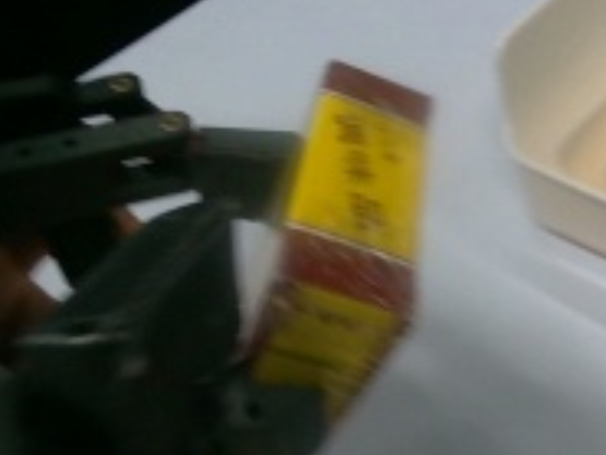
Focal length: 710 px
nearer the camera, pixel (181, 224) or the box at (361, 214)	pixel (181, 224)
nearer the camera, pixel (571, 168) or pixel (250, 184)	pixel (250, 184)
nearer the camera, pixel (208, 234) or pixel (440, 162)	pixel (208, 234)
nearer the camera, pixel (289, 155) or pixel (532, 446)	pixel (289, 155)
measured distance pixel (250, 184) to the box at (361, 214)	64 millimetres
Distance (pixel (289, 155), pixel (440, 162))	233 millimetres
